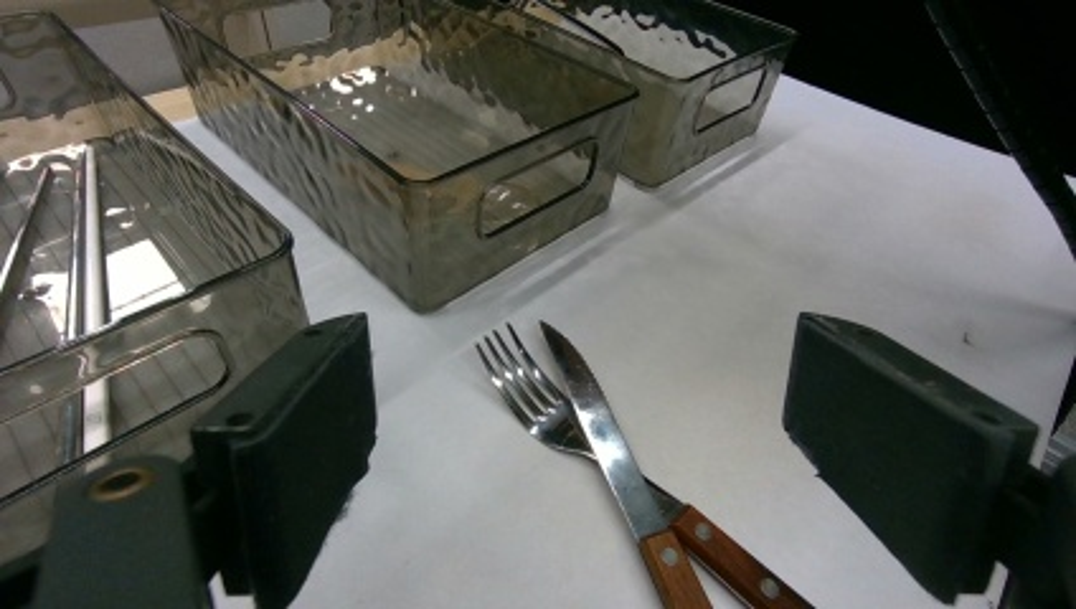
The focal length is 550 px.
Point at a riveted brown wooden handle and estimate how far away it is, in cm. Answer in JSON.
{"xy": [678, 582], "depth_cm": 18.2}
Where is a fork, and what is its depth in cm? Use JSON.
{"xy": [536, 399], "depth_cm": 23.9}
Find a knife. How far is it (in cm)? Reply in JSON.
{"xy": [666, 523], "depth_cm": 20.0}
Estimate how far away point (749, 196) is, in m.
0.38
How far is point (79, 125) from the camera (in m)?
0.34
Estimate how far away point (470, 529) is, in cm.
20.0
